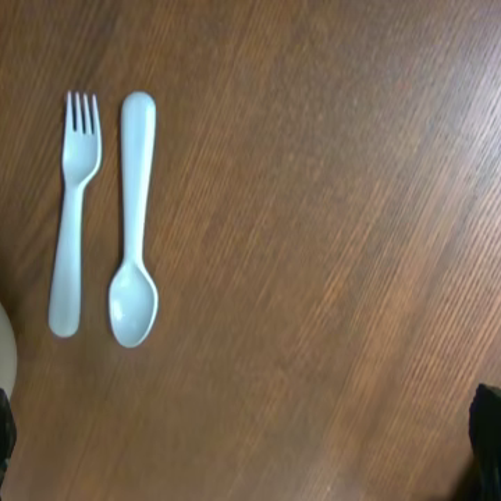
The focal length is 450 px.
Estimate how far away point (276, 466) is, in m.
0.311
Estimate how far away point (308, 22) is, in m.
0.264
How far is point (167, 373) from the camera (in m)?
0.311
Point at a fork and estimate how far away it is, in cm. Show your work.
Pixel: (81, 160)
Edge pixels: (66, 336), (86, 95)
Span in the image = sqrt((86 - 66)^2 + (336 - 95)^2) = 242 px
True span ≈ 16.1 cm
Depth = focal length * true span / span in the image = 450 * 16.1 / 242 = 29.9 cm
